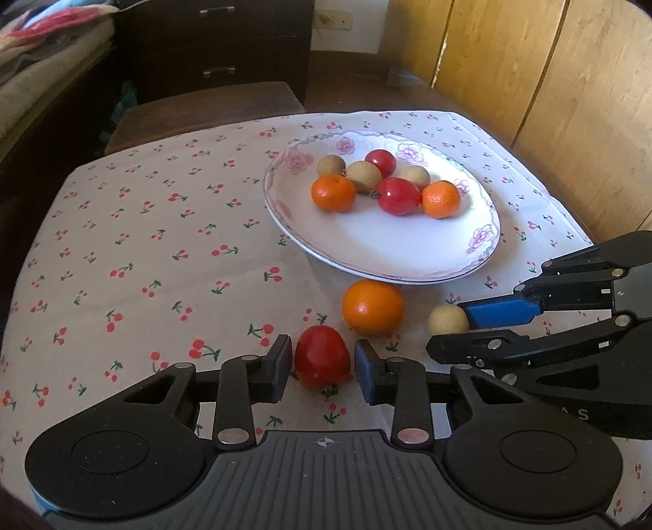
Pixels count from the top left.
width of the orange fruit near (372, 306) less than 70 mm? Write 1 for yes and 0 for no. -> 1
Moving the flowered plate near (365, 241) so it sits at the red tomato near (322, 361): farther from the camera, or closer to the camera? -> Closer
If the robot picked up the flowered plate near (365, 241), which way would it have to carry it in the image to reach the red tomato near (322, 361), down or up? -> Down
